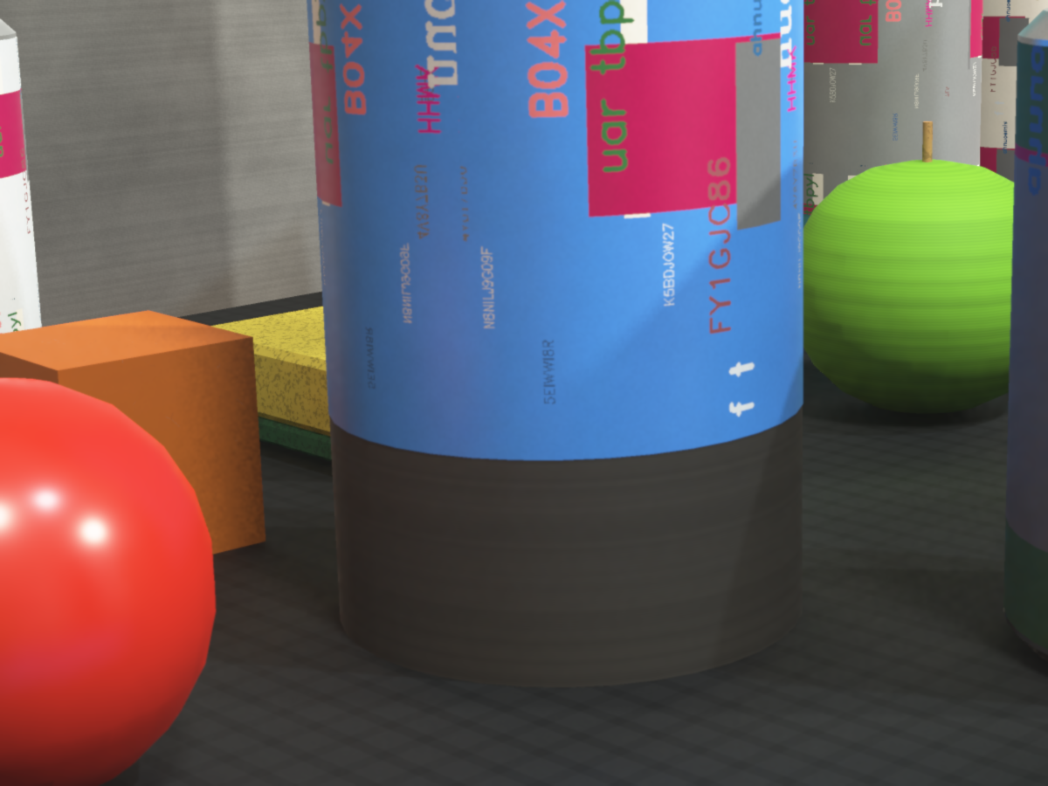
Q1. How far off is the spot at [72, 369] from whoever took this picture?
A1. 0.39 m

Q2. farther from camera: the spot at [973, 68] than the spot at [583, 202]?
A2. Yep

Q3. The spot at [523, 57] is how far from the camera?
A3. 0.32 m

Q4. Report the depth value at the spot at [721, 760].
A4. 0.31 m

